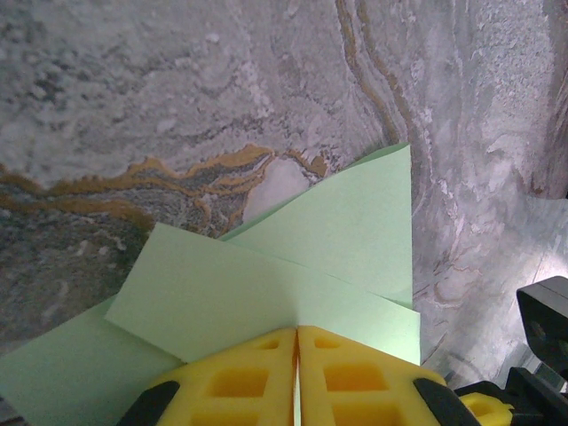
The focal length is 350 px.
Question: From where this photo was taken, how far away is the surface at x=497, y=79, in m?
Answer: It's about 0.127 m away.

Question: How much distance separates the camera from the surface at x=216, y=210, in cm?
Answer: Maybe 6.5 cm.

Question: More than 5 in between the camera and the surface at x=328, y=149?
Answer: no

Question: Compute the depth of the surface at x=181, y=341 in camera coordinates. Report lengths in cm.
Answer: The camera is 6.7 cm from the surface at x=181, y=341.

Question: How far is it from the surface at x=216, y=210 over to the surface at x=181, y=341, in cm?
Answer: Roughly 2.6 cm.

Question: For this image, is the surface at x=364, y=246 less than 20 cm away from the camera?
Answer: yes

